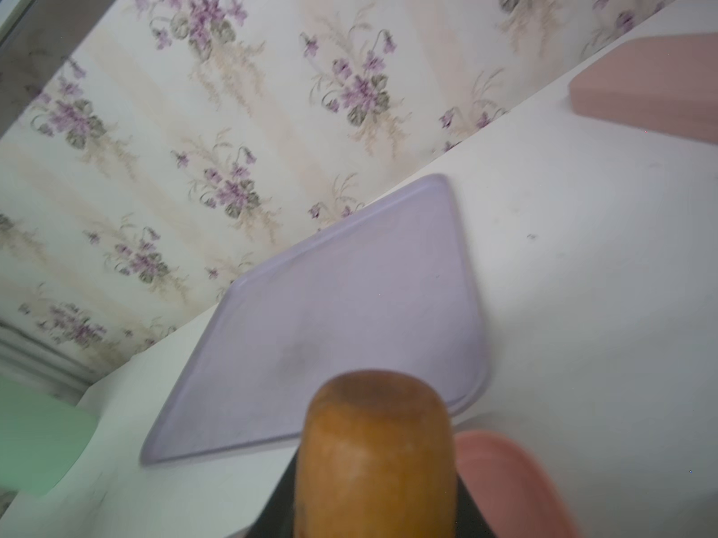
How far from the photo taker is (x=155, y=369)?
0.497 meters

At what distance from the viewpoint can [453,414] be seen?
184mm

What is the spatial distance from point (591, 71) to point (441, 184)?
0.164 m

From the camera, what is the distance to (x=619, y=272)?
18.0cm

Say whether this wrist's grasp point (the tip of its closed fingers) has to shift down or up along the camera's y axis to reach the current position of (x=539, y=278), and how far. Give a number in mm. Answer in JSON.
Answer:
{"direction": "up", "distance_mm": 44}

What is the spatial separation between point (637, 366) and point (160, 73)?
53.2 cm

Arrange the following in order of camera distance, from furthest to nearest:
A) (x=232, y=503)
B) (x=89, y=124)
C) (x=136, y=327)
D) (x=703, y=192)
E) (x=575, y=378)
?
(x=136, y=327) → (x=89, y=124) → (x=232, y=503) → (x=703, y=192) → (x=575, y=378)

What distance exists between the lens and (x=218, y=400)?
13.13 inches

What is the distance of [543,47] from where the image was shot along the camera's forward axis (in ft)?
1.242

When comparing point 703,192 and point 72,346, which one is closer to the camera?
point 703,192

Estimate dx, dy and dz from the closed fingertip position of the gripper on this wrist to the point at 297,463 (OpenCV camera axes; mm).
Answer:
(-16, -10, -28)

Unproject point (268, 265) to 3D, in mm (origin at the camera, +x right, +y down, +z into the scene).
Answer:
(-141, -5, 480)

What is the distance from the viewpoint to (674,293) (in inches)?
6.18

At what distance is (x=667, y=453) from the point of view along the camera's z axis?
0.406ft

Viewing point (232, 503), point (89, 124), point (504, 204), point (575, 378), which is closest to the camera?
point (575, 378)

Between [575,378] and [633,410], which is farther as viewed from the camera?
[575,378]

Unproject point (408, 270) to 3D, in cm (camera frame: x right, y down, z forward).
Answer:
(4.8, 0.1, 28.9)

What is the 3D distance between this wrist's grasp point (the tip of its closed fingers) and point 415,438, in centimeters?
4.2

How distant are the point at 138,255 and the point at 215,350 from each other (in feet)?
0.803

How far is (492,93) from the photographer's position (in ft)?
1.325

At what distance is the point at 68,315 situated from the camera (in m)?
0.582

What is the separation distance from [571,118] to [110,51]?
0.532 m

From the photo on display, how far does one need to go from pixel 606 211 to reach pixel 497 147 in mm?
163

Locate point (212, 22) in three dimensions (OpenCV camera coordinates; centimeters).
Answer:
(-17.3, -27.3, 35.9)

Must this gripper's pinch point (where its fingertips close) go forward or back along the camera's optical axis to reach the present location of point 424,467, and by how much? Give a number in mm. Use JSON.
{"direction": "back", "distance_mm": 37}

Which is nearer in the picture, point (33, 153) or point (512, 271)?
point (512, 271)

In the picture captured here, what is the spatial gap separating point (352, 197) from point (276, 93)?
0.545 ft
